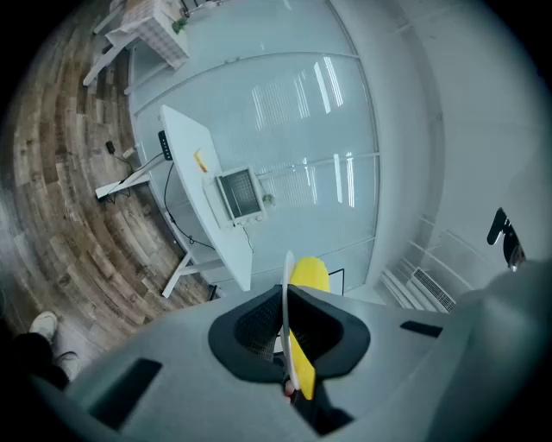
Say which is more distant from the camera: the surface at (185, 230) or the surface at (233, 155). The surface at (185, 230)
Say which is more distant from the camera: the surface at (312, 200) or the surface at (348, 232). The surface at (348, 232)
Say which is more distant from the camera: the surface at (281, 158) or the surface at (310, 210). The surface at (310, 210)
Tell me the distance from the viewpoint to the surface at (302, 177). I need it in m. 1.19 m
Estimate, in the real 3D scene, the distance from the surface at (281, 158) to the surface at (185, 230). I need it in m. 1.23 m
